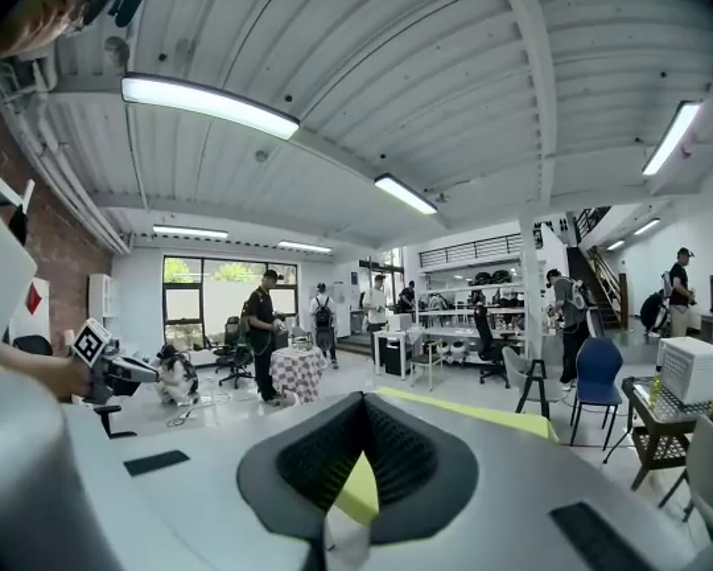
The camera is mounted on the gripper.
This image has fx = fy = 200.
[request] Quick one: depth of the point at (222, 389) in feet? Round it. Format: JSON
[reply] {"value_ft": 12}
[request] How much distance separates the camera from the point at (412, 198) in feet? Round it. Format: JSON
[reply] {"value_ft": 10}
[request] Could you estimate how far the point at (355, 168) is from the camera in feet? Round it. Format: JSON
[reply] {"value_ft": 8}
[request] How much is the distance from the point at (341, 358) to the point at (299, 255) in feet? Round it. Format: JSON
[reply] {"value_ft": 13}
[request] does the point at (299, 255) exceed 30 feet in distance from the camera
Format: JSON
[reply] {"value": false}
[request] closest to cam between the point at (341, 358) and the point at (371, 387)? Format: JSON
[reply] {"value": "point at (371, 387)"}
